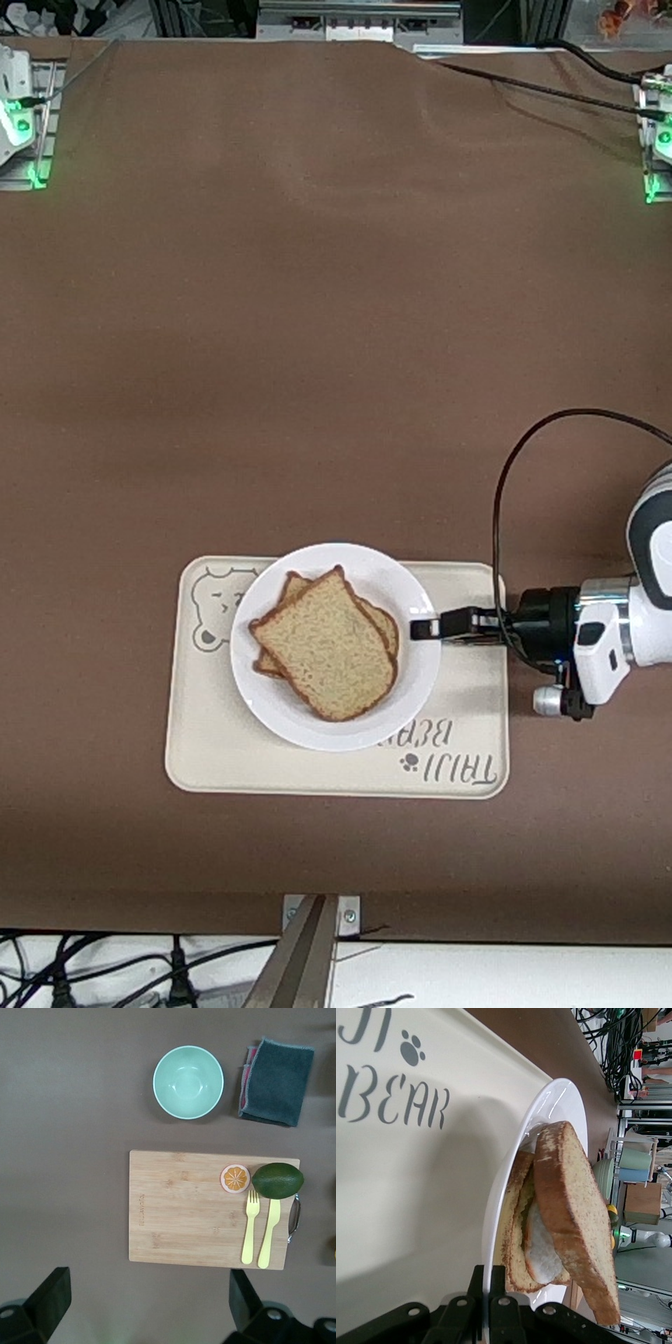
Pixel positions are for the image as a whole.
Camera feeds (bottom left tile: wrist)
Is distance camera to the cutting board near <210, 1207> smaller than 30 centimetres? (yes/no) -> No
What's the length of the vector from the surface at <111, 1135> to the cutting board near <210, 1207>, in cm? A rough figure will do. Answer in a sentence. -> distance from the surface at <111, 1135> to the cutting board near <210, 1207> is roughly 24 centimetres
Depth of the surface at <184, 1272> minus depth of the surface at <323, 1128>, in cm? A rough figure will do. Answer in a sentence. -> Subtracting the depth of the surface at <323, 1128> from that of the surface at <184, 1272> gives 8 centimetres.
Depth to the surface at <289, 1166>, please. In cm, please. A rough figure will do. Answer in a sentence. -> The surface at <289, 1166> is at a depth of 47 centimetres.
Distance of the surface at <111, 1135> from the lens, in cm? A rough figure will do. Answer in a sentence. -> The distance between the lens and the surface at <111, 1135> is 54 centimetres.
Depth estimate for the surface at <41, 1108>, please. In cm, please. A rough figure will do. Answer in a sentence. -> The photo places the surface at <41, 1108> at a depth of 54 centimetres.
